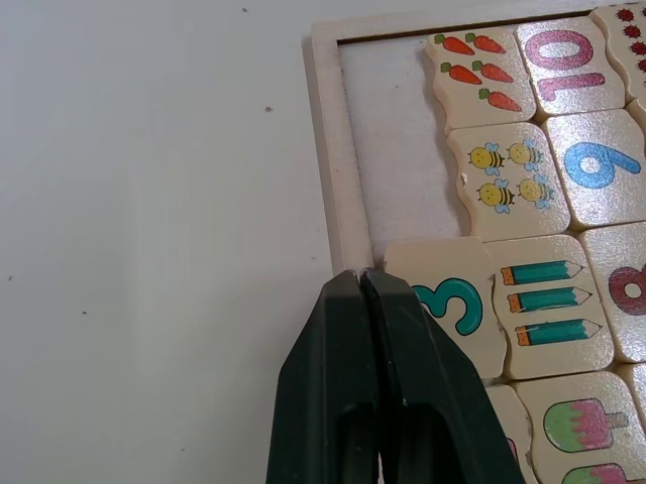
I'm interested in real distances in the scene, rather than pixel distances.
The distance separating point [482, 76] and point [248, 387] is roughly 117 millimeters.
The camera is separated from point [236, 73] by 133 millimeters.
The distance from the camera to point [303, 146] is 124 millimeters.
